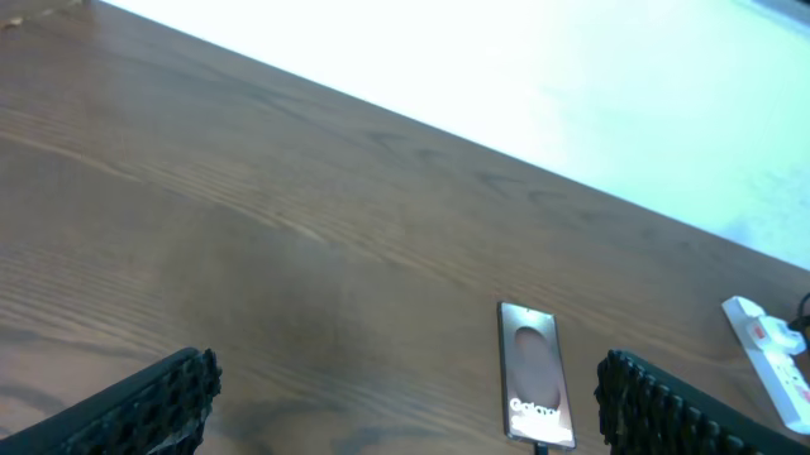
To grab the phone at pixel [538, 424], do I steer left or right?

Right

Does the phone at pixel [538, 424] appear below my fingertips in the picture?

Yes

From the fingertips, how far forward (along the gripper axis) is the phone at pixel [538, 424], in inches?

About 9 in

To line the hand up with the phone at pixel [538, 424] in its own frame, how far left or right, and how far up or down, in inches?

5 in to the right, then 12 in down

